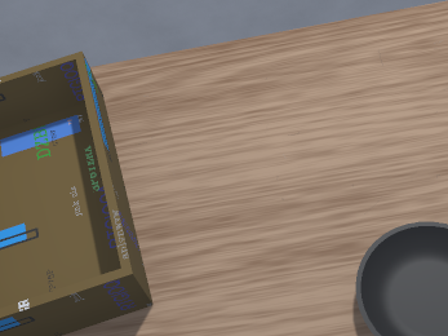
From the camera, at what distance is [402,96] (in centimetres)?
50.4

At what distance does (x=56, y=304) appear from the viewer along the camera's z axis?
410 millimetres

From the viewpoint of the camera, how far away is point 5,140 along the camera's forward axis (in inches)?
21.01

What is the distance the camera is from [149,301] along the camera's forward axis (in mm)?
443

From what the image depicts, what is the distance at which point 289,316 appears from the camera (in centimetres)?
43.2

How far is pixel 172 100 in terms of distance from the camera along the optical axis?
53.4 centimetres

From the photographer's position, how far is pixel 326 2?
0.805 metres

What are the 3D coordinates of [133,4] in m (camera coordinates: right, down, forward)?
(-0.101, -0.183, 0.767)

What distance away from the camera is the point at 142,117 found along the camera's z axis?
52.9 centimetres

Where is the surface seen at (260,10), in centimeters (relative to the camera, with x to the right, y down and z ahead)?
(4.2, -18.3, 80.2)
